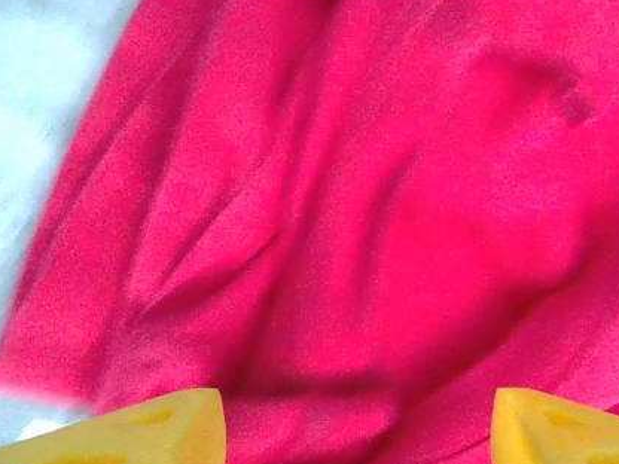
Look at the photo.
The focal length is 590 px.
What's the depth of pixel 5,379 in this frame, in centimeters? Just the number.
17.8

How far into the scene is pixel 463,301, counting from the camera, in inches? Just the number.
8.4

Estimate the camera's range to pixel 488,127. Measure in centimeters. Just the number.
20.4

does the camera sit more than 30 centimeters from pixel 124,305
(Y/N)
N.

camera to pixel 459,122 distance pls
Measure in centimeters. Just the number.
20.0

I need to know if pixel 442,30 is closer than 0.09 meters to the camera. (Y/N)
N.

